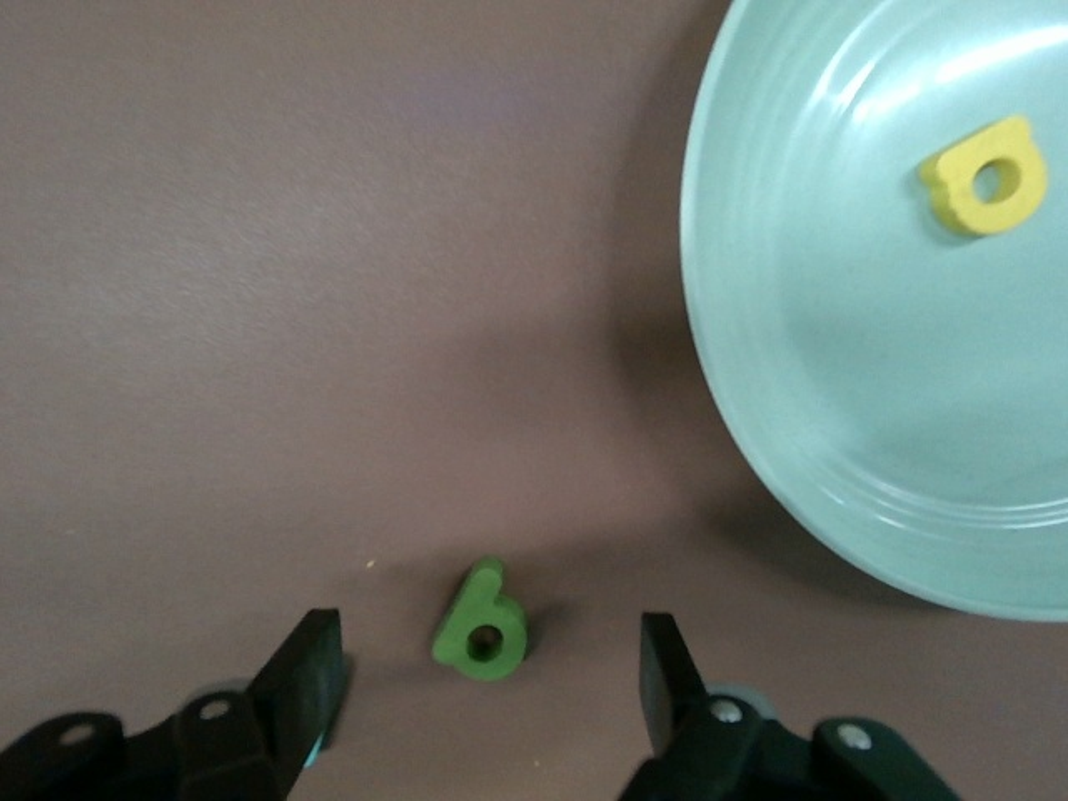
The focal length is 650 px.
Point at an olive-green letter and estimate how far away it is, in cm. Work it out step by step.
Position in the image: (483, 621)
Endpoints: (452, 603), (528, 641)
Span in the image = sqrt((528 - 452)^2 + (641 - 603)^2) = 85 px
True span ≈ 2.4 cm
Depth = focal length * true span / span in the image = 650 * 2.4 / 85 = 18.4 cm
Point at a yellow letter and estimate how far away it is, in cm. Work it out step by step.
Position in the image: (982, 172)
Endpoints: (968, 136), (1007, 230)
Span in the image = sqrt((1007 - 968)^2 + (230 - 136)^2) = 102 px
True span ≈ 2.5 cm
Depth = focal length * true span / span in the image = 650 * 2.5 / 102 = 15.9 cm
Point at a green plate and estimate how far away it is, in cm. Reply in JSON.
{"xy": [833, 334], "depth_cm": 16.8}
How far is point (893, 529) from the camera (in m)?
0.169
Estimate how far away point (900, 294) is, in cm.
16.7
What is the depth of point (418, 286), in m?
0.172
